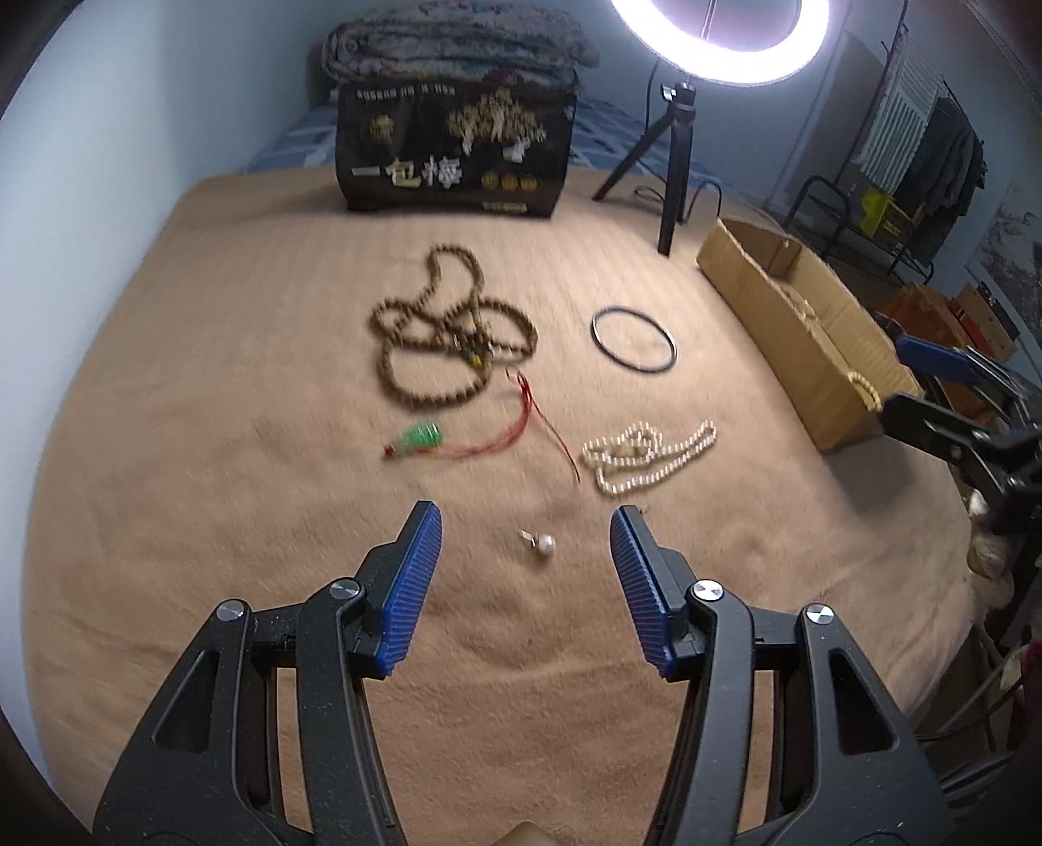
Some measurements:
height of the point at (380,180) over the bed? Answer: Its height is 1.3 inches.
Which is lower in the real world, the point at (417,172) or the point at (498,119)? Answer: It's the point at (417,172).
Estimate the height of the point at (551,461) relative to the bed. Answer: It's 0.0 inches up.
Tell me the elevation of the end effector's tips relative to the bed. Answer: The drop is 2.6 inches.
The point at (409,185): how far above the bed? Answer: It's 1.2 inches up.
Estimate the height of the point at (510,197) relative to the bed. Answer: It's 0.8 inches up.
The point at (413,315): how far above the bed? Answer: Its height is 0.0 inches.
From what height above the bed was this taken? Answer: The camera is at 7.5 inches.
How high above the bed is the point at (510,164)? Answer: Its height is 2.2 inches.
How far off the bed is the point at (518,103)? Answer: It's 4.7 inches up.
